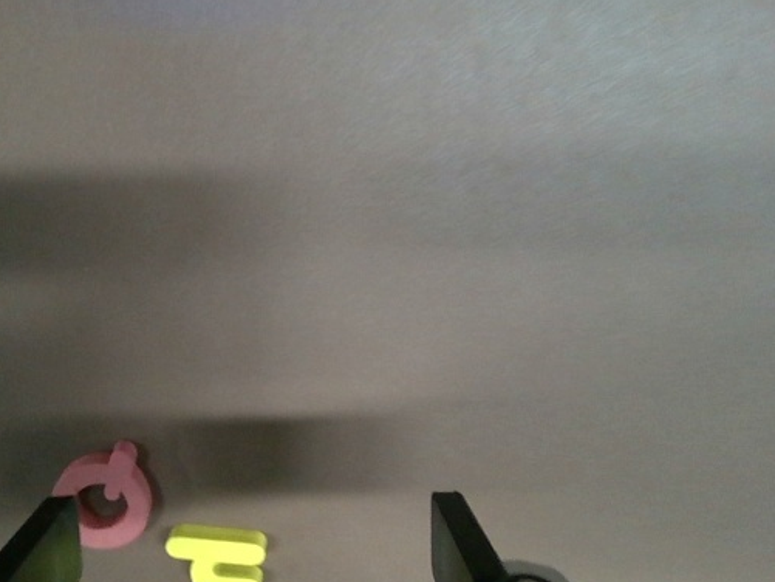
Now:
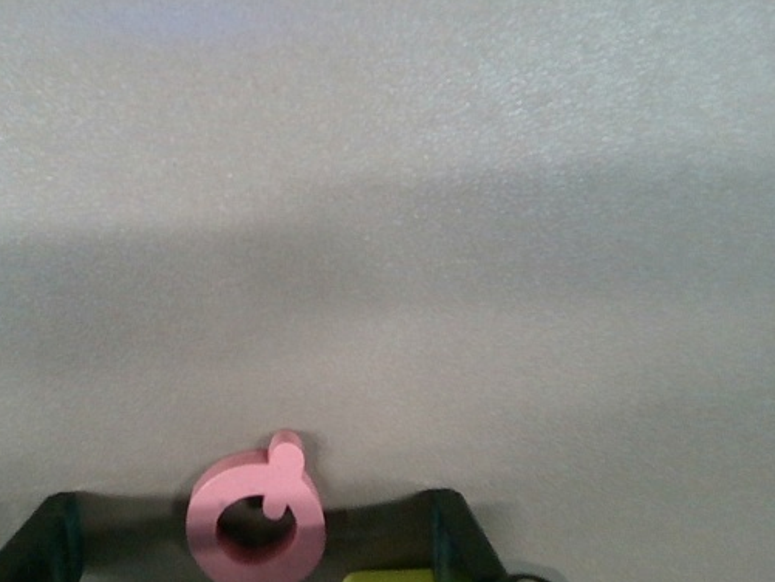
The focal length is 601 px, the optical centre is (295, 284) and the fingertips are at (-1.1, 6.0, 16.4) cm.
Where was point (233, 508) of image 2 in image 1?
[85, 491]
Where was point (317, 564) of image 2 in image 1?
[144, 528]
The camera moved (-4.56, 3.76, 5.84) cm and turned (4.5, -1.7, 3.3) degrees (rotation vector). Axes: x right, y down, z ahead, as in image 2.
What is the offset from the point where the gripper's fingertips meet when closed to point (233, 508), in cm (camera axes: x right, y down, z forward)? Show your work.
Match in image 1: (85, 491)
Lens distortion: small
Corrected for the turn = (85, 491) rotated by (-4.5, 1.7, -3.3) degrees = (112, 555)
Disparity in x = 112 - 233 = -121 px
Pixels from centre = 112 - 295 = -183 px
Depth = (focal length * move right - pixels from centre * move ahead) / disparity = (601 * (-4.56) - (-183) * 5.84) / (-121) = (-2740.56 - (-1068.72)) / (-121) = -1671.84 / (-121) = 13.8 cm
Right of the camera = (x - centre x) * depth / focal length = (233 - 295) * 13.8 / 601 = -1.4 cm
Down from the camera = (y - centre y) * depth / focal length = (508 - 284) * 13.8 / 601 = 5.1 cm
From the fingertips = (right, down, depth) - fingertips = (-1.4, 5.1, 13.8) - (-1.1, 6.0, 16.4) = (-0.3, -0.9, -2.6) cm
Would the fingertips close on that exact spot? maybe
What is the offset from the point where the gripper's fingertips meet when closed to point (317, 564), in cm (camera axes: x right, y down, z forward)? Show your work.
Match in image 1: (144, 528)
Lens distortion: small
Corrected for the turn = (144, 528) rotated by (-4.5, 1.7, -3.3) degrees = (174, 591)
Disparity in x = 174 - 317 = -143 px
Pixels from centre = 174 - 295 = -121 px
Depth = (focal length * move right - pixels from centre * move ahead) / disparity = (601 * (-4.56) - (-121) * 5.84) / (-143) = (-2740.56 - (-706.64)) / (-143) = -2033.92 / (-143) = 14.2 cm
Right of the camera = (x - centre x) * depth / focal length = (317 - 295) * 14.2 / 601 = 0.5 cm
Down from the camera = (y - centre y) * depth / focal length = (564 - 284) * 14.2 / 601 = 6.6 cm
From the fingertips = (right, down, depth) - fingertips = (0.5, 6.6, 14.2) - (-1.1, 6.0, 16.4) = (1.6, 0.6, -2.2) cm
Would the fingertips close on that exact spot? yes
